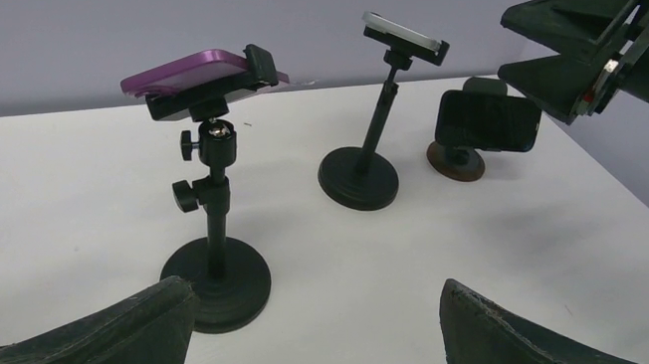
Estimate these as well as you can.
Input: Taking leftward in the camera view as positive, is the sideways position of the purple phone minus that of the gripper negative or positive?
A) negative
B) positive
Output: B)
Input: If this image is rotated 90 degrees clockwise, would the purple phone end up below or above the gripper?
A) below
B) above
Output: B)
